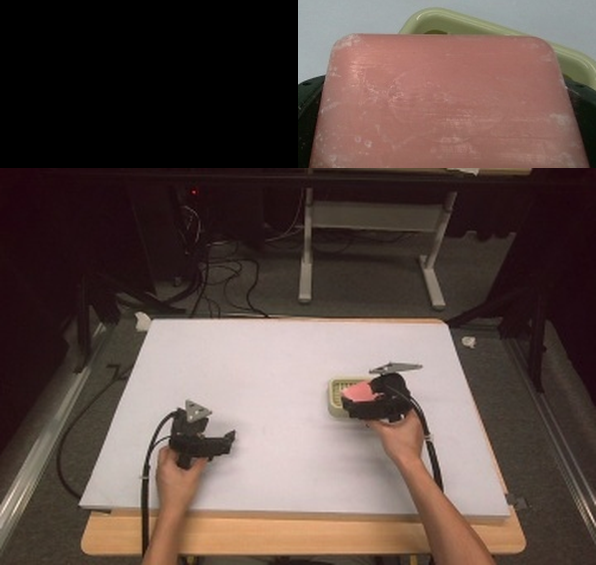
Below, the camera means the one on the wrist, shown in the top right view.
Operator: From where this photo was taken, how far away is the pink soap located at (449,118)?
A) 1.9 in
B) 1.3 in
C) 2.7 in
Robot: C)
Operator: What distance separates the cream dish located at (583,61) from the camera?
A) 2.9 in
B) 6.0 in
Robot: B)
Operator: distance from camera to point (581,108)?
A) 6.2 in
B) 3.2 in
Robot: B)
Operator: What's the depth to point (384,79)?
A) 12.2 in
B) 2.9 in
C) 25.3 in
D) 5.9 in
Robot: B)
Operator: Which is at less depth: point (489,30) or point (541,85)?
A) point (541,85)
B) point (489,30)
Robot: A)
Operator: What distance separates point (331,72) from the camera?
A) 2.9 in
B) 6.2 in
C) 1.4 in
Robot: A)
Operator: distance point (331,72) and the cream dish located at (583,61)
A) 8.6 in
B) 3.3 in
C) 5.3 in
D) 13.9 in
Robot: C)
